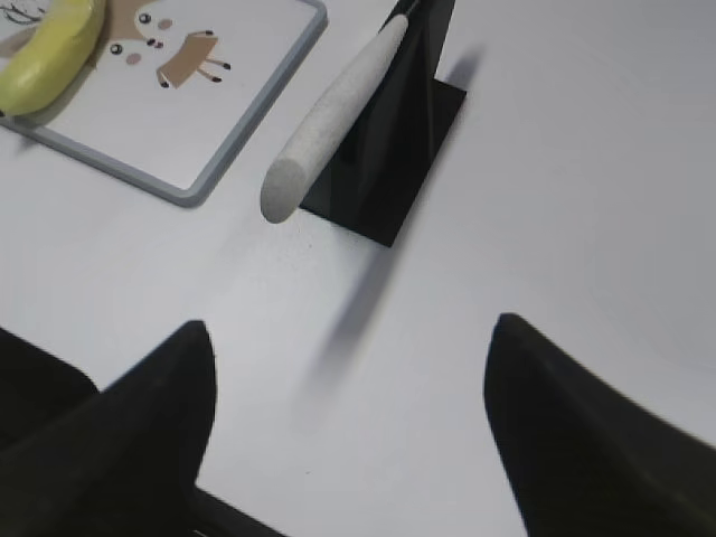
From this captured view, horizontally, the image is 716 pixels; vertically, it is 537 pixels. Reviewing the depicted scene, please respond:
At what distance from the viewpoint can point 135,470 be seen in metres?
0.081

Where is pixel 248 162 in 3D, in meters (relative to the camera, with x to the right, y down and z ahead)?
(-0.082, -0.063, 0.404)

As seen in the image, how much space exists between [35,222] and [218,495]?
0.711ft

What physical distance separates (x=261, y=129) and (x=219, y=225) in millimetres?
88

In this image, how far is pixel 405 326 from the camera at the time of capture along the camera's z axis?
0.355 meters

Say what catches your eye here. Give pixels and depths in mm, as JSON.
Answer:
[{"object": "black stand", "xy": [397, 168], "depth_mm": 402}, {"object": "knife", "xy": [330, 118], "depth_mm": 242}]

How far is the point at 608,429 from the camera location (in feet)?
0.253

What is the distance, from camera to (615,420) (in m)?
0.079

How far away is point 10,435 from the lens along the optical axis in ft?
1.004

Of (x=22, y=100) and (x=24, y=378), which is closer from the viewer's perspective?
(x=24, y=378)

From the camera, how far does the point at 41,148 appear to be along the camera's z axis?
1.294 feet

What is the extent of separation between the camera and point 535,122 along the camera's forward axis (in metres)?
0.437

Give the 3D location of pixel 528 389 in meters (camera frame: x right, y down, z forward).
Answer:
(0.031, 0.026, 0.100)

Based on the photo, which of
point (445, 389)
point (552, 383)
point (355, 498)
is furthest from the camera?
point (445, 389)

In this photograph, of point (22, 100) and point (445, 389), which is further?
point (22, 100)

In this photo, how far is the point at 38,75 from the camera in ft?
1.250

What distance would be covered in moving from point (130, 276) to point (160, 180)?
0.231 feet
